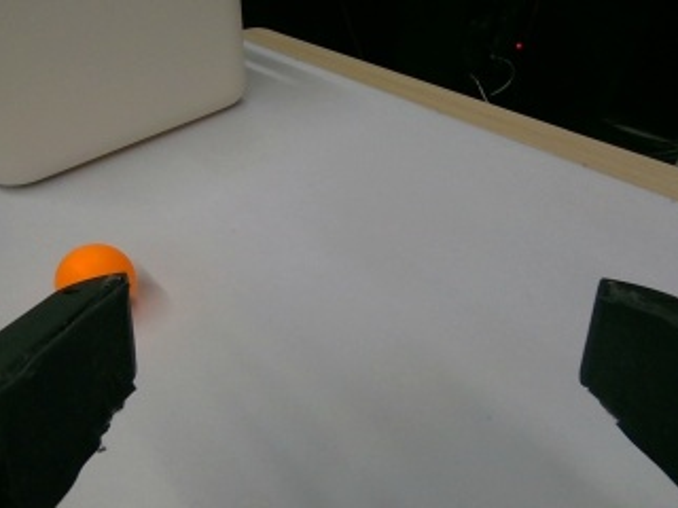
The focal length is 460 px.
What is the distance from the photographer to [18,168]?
12.57 inches

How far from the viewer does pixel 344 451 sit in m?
0.197

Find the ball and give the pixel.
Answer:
(96,267)

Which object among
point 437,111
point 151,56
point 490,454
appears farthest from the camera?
point 437,111

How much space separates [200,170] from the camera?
1.179ft

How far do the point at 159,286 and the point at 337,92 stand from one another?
296 millimetres

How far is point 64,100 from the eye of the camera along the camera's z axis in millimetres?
318

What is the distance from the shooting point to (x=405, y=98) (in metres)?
0.483

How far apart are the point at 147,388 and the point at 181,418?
0.082 feet

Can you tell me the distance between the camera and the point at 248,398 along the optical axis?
0.214 meters

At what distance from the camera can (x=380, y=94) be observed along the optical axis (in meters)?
0.469

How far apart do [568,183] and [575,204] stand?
0.092 ft

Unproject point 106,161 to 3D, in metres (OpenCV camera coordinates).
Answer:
(-0.191, -0.076, 0.367)

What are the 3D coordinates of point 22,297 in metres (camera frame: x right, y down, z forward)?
(-0.185, 0.025, 0.256)

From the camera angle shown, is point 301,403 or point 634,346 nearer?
point 634,346

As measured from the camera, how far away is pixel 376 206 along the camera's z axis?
0.328m

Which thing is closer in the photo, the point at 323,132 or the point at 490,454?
the point at 490,454

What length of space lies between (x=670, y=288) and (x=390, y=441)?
0.190m

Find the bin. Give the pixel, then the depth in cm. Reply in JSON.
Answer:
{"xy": [75, 75], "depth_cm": 31.5}
